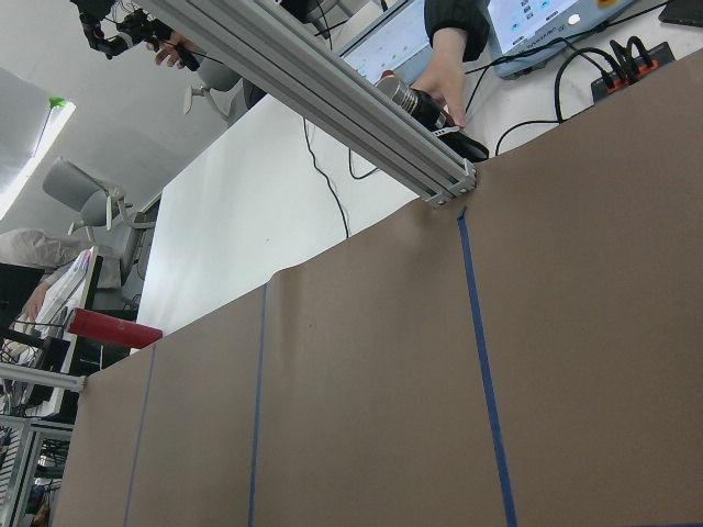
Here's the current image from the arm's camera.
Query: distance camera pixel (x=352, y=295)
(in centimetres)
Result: 71.0 cm
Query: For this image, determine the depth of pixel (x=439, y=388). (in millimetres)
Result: 557 mm
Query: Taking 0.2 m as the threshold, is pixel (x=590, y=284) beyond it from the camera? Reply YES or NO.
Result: YES
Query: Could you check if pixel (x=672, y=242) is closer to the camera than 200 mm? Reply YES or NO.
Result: NO
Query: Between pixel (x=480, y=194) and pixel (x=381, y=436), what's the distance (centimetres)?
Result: 30.7 cm
